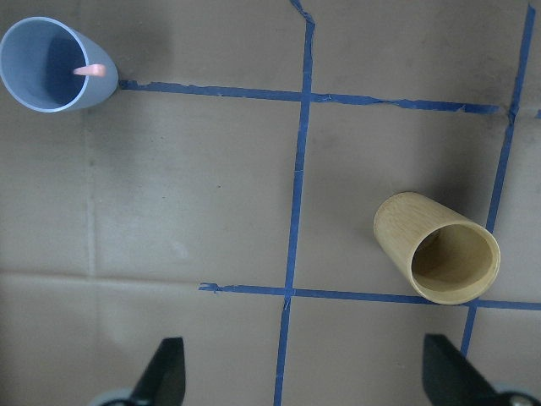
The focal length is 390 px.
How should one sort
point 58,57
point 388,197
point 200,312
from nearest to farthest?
point 58,57, point 388,197, point 200,312

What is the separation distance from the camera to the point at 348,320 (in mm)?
504

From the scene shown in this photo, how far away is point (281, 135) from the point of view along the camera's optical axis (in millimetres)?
450

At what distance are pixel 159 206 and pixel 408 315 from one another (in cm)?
34.3

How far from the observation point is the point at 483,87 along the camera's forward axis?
0.437 meters

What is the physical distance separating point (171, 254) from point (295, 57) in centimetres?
27.5

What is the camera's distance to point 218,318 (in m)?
0.505

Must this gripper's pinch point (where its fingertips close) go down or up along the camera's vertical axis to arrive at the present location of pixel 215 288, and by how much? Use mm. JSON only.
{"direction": "down", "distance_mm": 51}

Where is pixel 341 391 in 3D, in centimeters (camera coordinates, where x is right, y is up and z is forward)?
(8.9, -25.8, 52.9)

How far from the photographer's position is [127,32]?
16.75 inches

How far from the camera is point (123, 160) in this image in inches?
18.02

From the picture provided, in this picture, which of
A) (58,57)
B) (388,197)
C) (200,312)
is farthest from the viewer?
(200,312)

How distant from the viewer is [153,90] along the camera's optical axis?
1.441ft

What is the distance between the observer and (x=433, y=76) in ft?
1.427

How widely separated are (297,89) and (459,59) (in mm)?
181

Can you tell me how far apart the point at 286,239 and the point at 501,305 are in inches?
11.47

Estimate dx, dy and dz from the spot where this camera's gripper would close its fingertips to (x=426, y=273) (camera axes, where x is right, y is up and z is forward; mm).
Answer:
(150, -17, 256)

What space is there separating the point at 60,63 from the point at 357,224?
376 millimetres

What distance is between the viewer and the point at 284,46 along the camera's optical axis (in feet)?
1.404

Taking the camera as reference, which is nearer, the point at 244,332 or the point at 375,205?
the point at 375,205

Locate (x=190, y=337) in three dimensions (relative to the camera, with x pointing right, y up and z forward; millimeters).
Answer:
(-111, -178, 511)

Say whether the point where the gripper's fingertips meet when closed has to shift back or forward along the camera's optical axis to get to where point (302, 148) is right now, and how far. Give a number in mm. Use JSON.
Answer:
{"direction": "forward", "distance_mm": 294}

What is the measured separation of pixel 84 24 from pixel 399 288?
48.0 cm

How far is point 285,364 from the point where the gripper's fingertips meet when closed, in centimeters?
39.3

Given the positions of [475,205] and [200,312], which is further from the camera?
[200,312]

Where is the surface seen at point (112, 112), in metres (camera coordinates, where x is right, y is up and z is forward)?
(-0.186, 0.100, 0.446)
